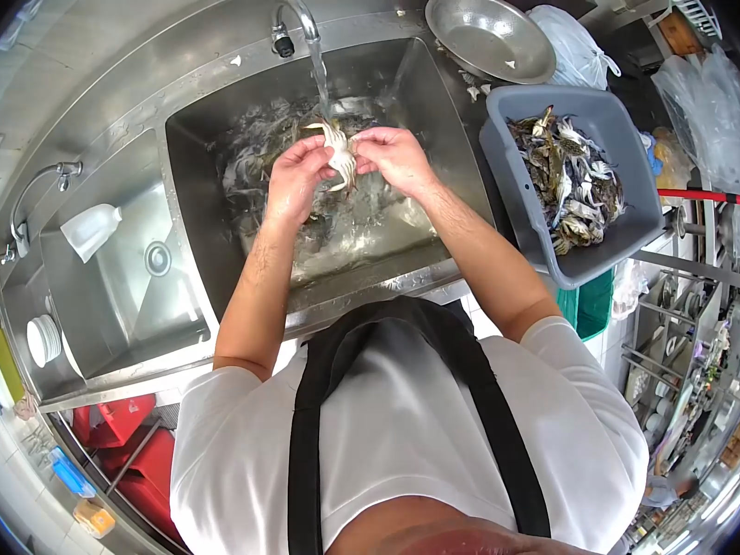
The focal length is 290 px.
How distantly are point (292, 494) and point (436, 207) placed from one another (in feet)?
1.14

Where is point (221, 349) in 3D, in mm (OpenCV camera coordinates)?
(-212, 103, 359)

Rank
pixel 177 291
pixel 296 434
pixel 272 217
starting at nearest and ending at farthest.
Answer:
pixel 296 434, pixel 272 217, pixel 177 291

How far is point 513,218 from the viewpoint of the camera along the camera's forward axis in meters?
0.50

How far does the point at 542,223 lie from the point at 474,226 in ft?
0.49

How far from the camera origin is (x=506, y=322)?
350mm

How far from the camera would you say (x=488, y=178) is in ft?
1.72

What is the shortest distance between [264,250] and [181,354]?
37.6cm

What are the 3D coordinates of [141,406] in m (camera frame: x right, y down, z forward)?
(-1.382, 0.781, 1.175)

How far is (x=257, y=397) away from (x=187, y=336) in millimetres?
686

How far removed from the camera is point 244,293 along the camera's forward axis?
0.36 meters

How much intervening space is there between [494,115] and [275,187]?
36.2 centimetres

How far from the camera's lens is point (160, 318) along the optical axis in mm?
759

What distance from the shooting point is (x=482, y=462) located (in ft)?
0.49

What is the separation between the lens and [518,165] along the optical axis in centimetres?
38.4

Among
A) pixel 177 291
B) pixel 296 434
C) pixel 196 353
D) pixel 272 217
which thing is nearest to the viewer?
pixel 296 434

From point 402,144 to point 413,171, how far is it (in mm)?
41

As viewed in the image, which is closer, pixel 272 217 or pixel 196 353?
pixel 272 217

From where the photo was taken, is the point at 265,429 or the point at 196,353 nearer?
the point at 265,429

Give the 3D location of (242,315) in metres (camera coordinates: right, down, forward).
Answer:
(-0.172, 0.051, 0.357)

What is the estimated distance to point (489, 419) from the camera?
18.1cm

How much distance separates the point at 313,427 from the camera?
197 millimetres
